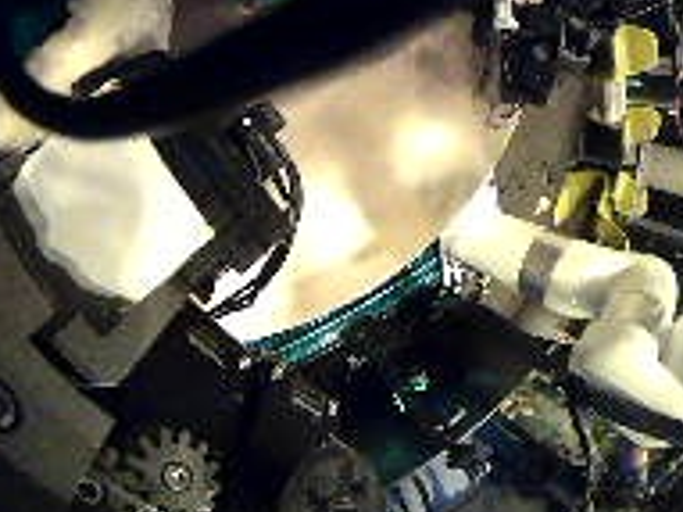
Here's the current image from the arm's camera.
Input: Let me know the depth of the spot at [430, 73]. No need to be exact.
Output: approximately 20 cm
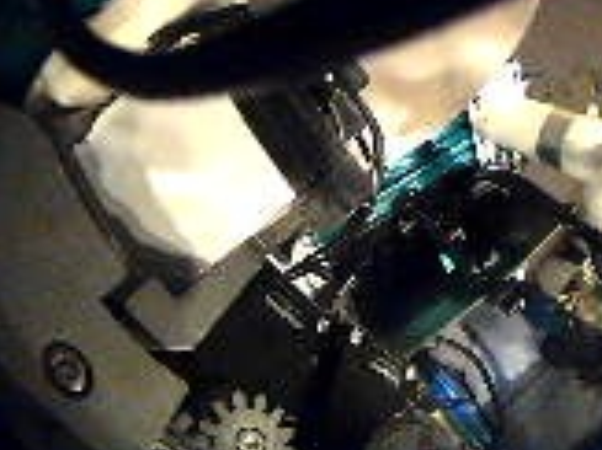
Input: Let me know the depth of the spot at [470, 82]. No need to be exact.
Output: approximately 28 cm
